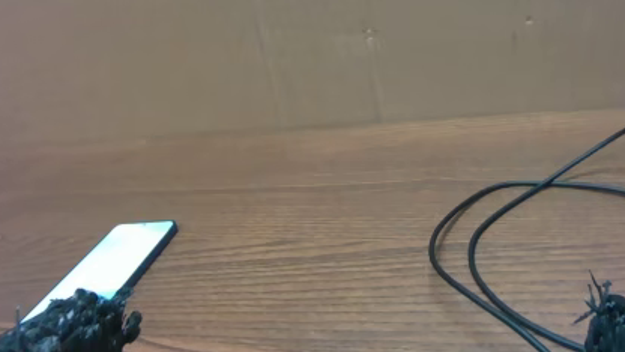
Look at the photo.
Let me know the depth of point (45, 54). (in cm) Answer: 79.3 centimeters
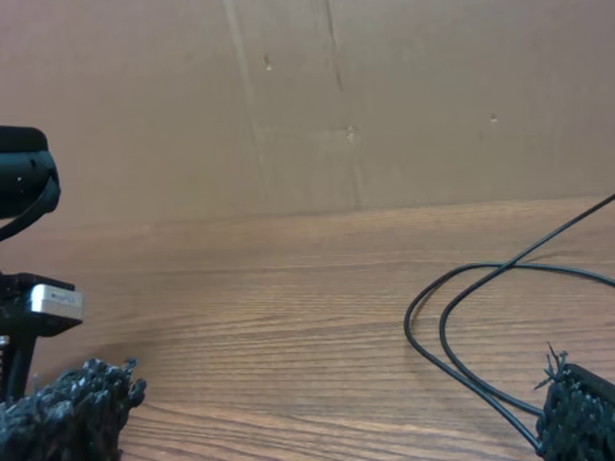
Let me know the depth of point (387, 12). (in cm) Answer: 52.7 centimeters
